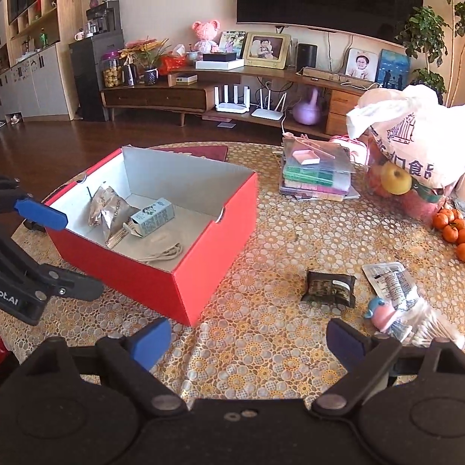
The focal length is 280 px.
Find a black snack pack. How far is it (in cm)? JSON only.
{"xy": [323, 287], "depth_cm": 35.3}
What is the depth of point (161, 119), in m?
2.13
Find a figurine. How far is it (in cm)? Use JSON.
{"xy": [206, 31], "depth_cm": 155.1}
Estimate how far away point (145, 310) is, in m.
0.35
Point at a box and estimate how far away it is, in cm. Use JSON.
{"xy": [213, 197], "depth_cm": 45.4}
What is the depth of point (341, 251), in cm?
43.7
